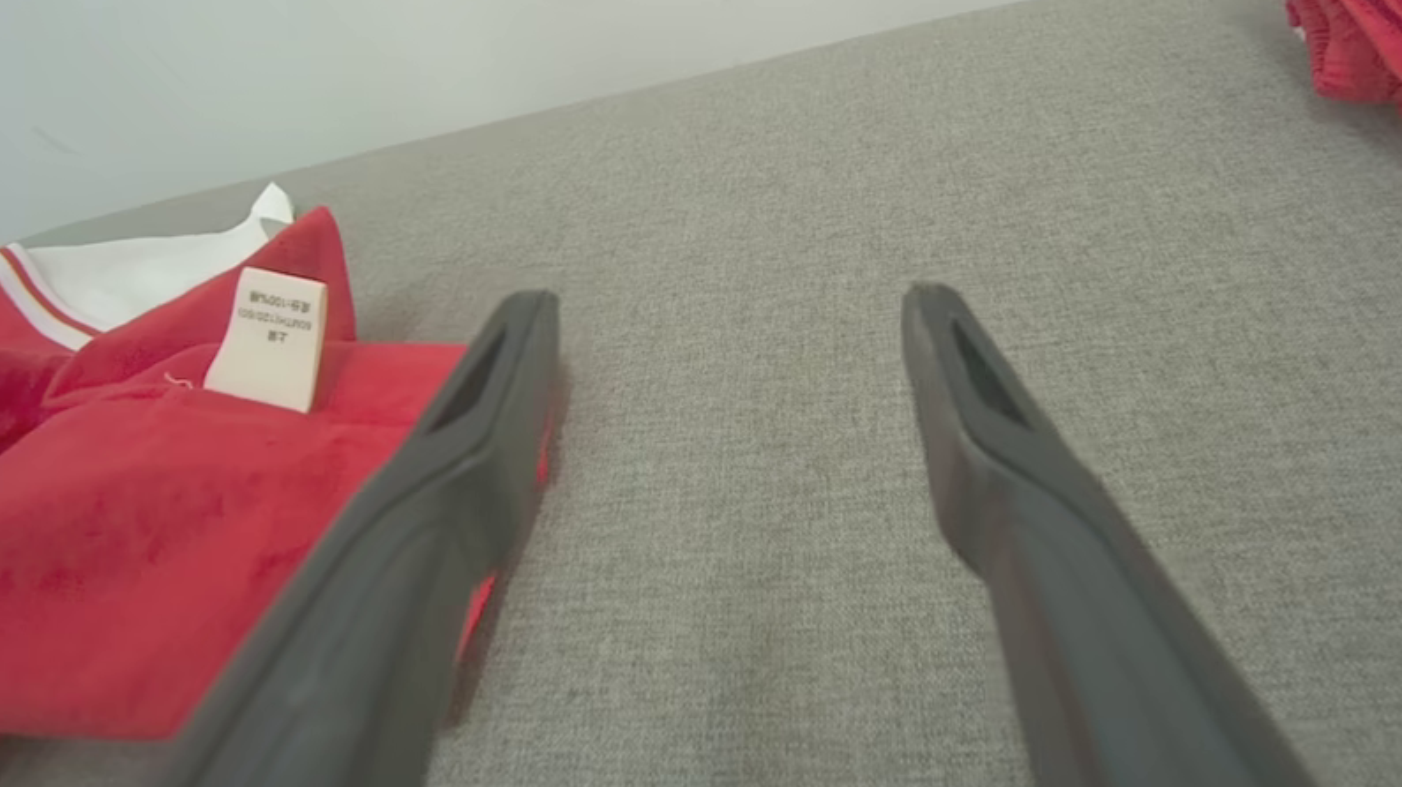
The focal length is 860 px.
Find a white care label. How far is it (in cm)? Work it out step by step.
Pixel: (269, 353)
Endpoints: (256, 399), (285, 275)
Size in the image = sqrt((285 - 256)^2 + (399 - 275)^2) = 127 px
True size ≈ 3.1 cm
Distance = focal length * true size / size in the image = 860 * 3.1 / 127 = 21.0 cm
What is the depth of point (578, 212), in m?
0.325
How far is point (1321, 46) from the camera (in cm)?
26.1
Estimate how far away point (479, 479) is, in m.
0.084
